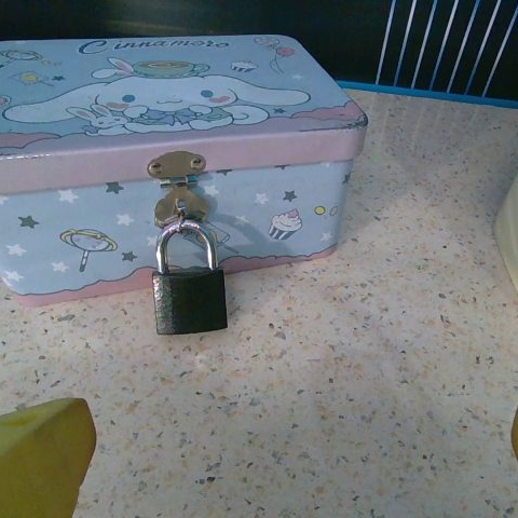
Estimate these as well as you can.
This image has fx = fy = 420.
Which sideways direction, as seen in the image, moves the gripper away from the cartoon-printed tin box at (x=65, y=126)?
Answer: right
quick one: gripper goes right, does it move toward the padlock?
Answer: No
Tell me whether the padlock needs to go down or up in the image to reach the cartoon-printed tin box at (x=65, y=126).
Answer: up
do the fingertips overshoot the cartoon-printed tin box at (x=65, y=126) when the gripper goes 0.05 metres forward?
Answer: No
